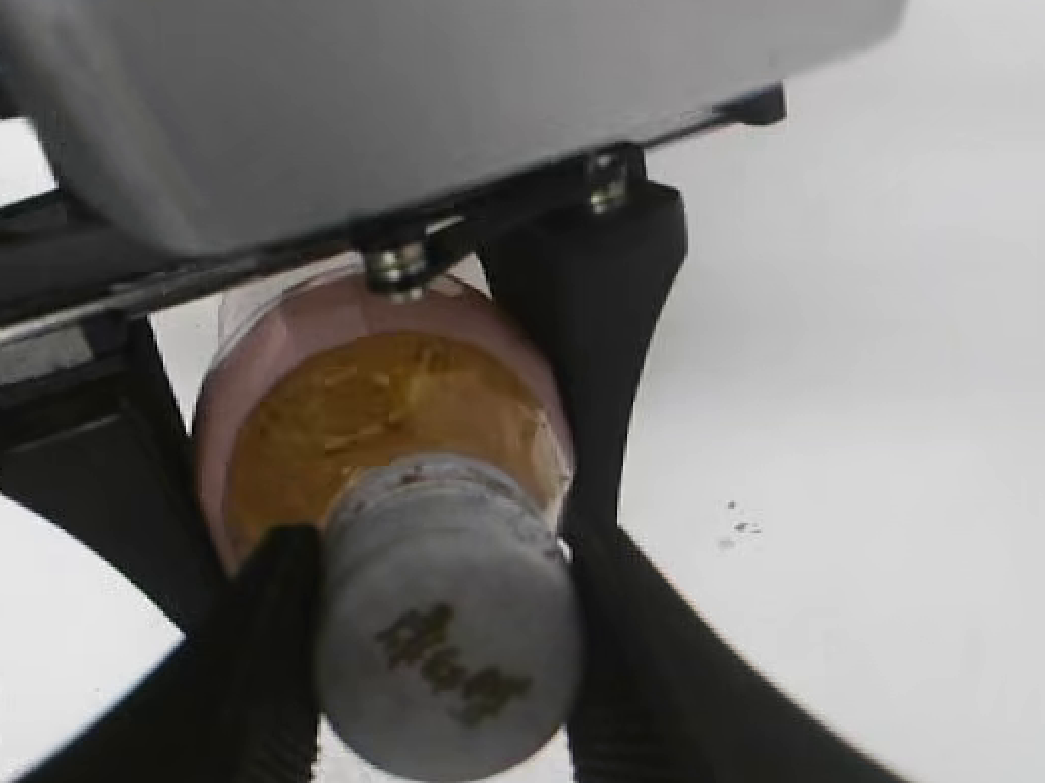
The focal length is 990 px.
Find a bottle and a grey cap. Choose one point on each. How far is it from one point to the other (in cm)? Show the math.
Bottle: at (370, 418), depth ≈ 13.6 cm
Grey cap: at (450, 640), depth ≈ 10.1 cm
Difference in the image plane ≈ 2.5 cm
Depth difference = 13.6 - 10.1 = 3.5 cm
Distance = √(difference in the image plane² + depth difference²) = √(2.5² + 3.5²) = 4.3 cm
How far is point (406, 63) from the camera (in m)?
0.064
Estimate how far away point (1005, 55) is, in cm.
33.3
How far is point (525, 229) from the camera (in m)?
0.159
